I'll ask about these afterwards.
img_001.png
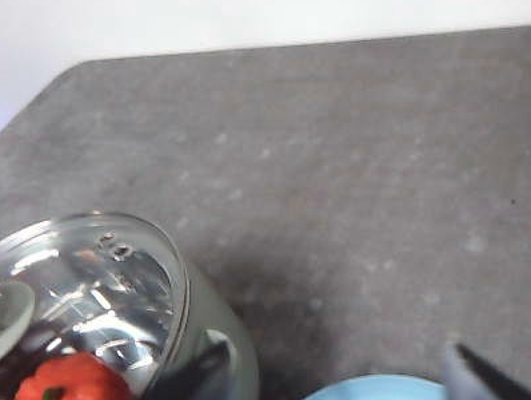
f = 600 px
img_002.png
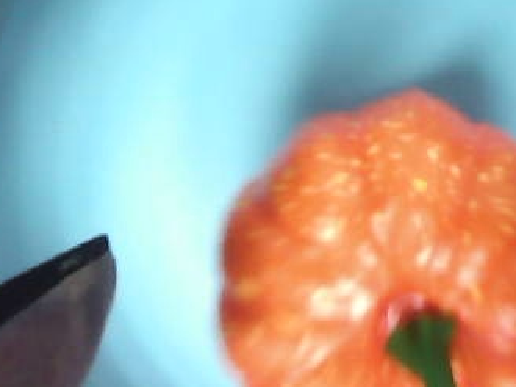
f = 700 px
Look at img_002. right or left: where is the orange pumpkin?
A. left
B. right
B.

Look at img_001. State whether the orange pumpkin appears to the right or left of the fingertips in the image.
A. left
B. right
A.

